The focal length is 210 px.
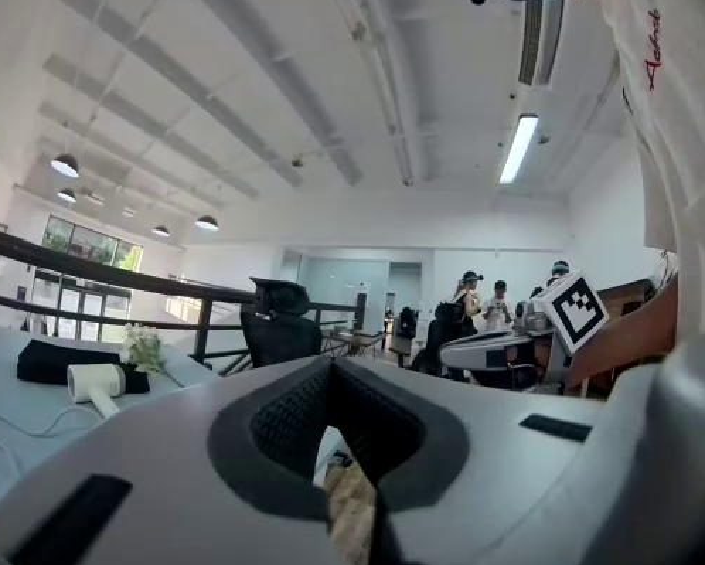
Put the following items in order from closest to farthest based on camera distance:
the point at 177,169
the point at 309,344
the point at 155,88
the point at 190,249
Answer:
1. the point at 309,344
2. the point at 155,88
3. the point at 177,169
4. the point at 190,249

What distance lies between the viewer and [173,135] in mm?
2739

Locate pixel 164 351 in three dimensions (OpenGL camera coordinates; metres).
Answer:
(-0.691, -0.289, -0.626)

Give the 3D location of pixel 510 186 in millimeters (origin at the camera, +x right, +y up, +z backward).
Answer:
(2958, 1657, -3262)

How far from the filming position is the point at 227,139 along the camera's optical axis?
10.147ft

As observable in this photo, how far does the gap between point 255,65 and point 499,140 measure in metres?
3.47

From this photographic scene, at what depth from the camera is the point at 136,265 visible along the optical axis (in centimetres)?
412.4

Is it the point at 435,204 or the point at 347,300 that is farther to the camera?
the point at 347,300

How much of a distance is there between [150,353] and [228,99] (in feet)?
12.37

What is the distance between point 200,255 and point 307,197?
373.3 centimetres

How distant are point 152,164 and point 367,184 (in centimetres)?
509.6

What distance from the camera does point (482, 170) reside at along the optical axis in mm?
3227

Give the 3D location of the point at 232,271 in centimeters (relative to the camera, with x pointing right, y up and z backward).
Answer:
(-297.6, 22.4, -484.5)

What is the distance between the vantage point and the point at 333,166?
368.7 centimetres

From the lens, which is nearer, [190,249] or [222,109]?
[222,109]

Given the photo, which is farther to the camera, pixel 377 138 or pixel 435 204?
pixel 435 204

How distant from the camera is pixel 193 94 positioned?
6.243 ft

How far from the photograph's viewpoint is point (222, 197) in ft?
16.37

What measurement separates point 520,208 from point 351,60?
3.65 metres

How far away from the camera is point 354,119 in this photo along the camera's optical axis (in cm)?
261.8

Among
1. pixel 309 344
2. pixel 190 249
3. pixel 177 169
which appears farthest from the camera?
pixel 190 249

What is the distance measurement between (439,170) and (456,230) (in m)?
1.16

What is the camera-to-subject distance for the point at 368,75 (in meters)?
1.66
